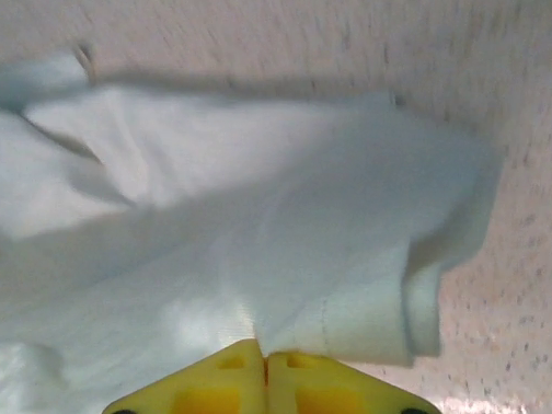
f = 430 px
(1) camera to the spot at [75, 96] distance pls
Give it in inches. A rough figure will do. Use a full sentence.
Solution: The range from the camera to the spot at [75, 96] is 12 inches.
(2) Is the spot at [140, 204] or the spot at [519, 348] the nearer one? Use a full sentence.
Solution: Between the spot at [519, 348] and the spot at [140, 204], the nearer to the camera turns out to be the spot at [519, 348].
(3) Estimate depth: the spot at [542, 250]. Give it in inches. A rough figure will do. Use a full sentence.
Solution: The distance from the camera to the spot at [542, 250] is 8 inches.
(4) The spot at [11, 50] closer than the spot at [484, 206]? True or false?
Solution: false
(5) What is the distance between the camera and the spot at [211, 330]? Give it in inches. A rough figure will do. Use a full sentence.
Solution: The range from the camera to the spot at [211, 330] is 8 inches.
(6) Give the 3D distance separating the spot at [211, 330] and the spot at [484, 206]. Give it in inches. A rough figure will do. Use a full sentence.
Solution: The real-world distance between the spot at [211, 330] and the spot at [484, 206] is approximately 6 inches.
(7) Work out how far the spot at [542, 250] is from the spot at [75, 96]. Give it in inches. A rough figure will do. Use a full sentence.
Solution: The distance from the spot at [542, 250] to the spot at [75, 96] is 12 inches.
